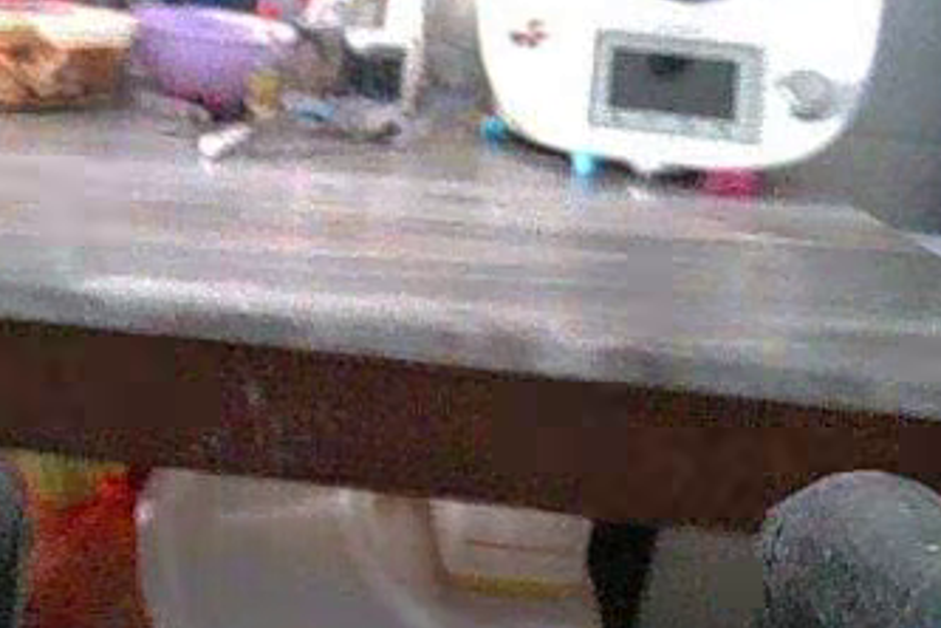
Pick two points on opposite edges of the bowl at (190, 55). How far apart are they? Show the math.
Actual size ≈ 10.6 cm
Edges: (136, 48), (265, 67)
Size in pixels = √((265 - 136)² + (67 - 48)²) = 130 px
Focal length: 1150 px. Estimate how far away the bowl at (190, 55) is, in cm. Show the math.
Distance from the camera = focal length · actual size / size in pixels = 1150 · 10.6 / 130 = 93.8 cm
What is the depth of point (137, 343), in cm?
50.0
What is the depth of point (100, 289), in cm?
46.9
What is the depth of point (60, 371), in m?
0.51
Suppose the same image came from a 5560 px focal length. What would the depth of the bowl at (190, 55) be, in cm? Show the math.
Distance from the camera = focal length · actual size / size in pixels = 5560 · 10.6 / 130 = 453.4 cm
